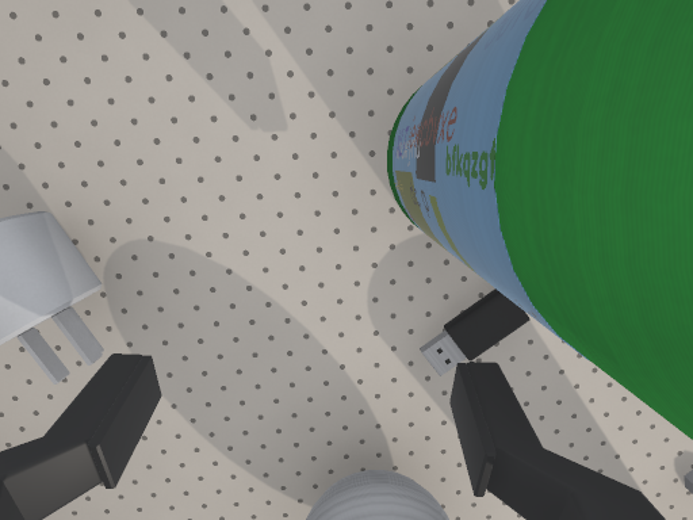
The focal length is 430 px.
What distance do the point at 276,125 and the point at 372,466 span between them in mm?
136

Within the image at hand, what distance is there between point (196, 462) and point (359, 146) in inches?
5.38

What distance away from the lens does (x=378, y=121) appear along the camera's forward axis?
144 mm

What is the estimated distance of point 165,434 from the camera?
0.548ft

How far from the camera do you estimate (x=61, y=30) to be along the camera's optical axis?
0.135 metres

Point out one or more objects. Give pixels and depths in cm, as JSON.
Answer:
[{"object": "plug", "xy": [474, 332], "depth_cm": 15.3}, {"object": "bottle", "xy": [570, 179], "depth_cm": 3.3}]

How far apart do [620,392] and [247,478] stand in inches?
5.99

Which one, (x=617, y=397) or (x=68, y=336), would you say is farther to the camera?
(x=617, y=397)

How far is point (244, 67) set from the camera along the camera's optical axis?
0.139m

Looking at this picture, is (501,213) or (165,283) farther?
(165,283)

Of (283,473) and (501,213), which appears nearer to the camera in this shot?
(501,213)

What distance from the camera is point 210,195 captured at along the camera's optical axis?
0.484 feet

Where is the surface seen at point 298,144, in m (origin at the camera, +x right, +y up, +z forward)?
(-0.016, 0.039, 0.145)

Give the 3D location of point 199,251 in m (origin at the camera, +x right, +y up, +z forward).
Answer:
(-0.052, 0.003, 0.152)

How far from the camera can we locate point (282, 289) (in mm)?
156

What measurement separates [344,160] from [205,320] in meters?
0.077

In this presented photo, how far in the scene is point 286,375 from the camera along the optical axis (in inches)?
6.43

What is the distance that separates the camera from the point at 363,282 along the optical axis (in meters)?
0.156
